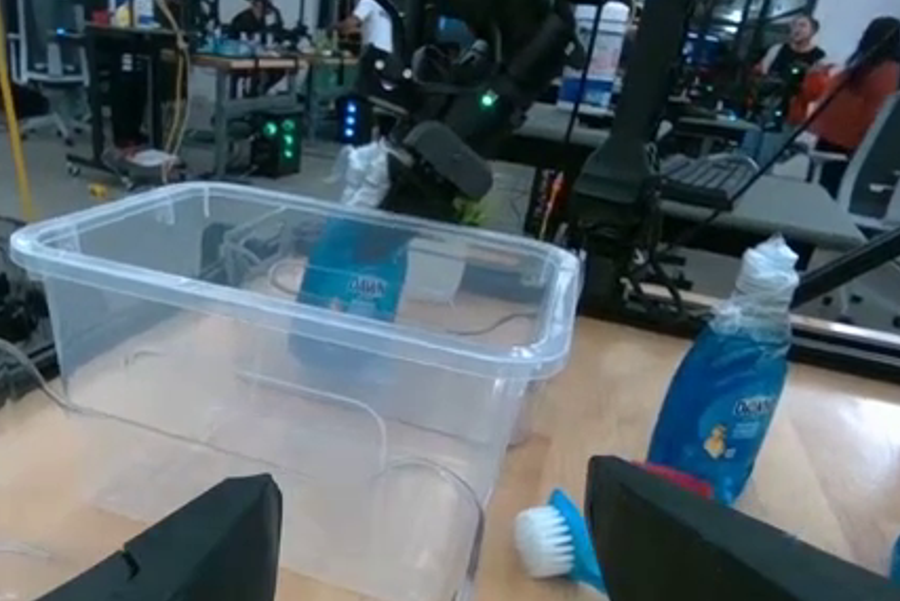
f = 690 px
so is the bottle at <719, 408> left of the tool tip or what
no

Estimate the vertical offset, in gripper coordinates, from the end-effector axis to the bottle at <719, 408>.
down by 4.4 inches

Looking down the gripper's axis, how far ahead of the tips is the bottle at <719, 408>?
around 11.2 inches

